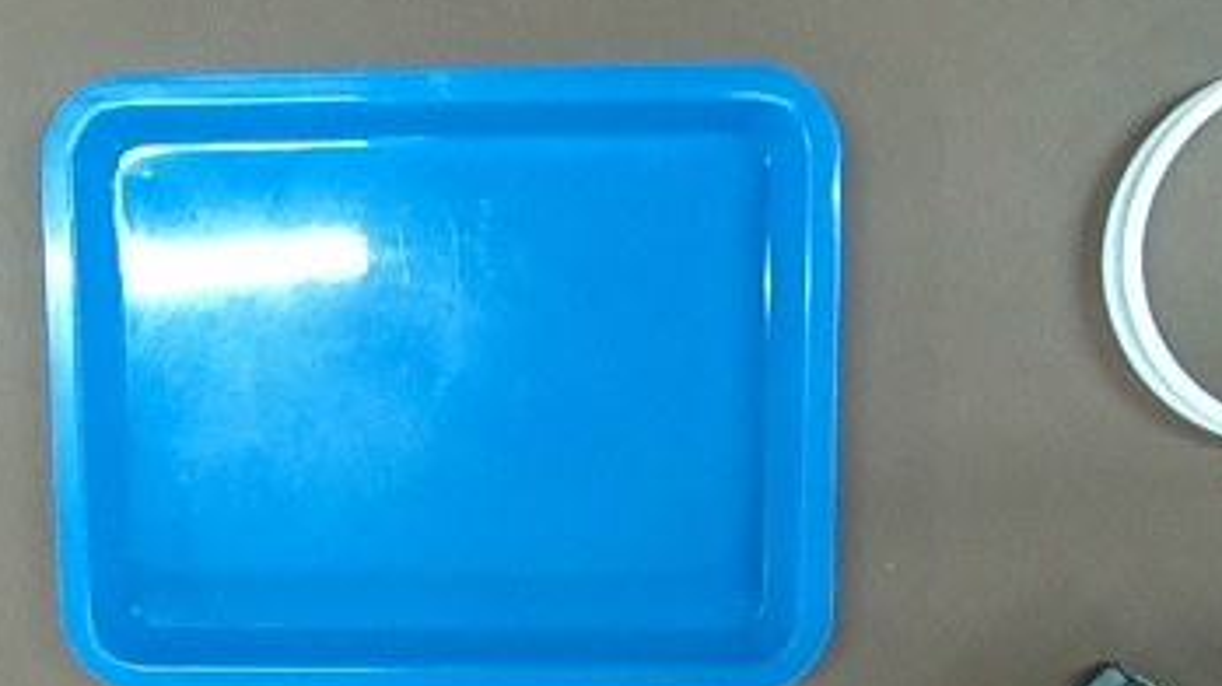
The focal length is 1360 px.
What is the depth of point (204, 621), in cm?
61.3
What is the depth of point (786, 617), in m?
0.58
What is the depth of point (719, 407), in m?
0.60
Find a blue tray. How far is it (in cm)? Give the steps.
Pixel: (446, 365)
Edge pixels: (50, 379), (835, 379)
Size in the image = 835 − 50 = 785 px
Real size ≈ 33.2 cm
Distance from the camera = focal length × real size / size in the image = 1360 × 33.2 / 785 = 57.5 cm
